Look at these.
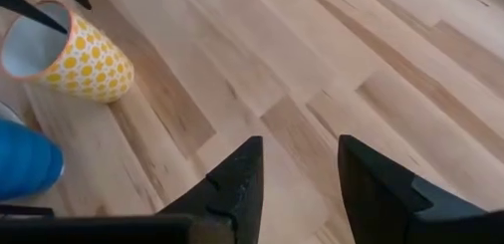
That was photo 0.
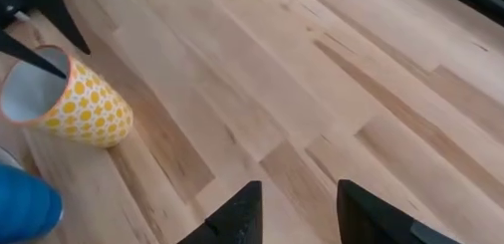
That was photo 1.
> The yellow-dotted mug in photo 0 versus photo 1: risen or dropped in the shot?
risen
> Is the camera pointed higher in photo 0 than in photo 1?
no
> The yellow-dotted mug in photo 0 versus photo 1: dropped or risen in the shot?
risen
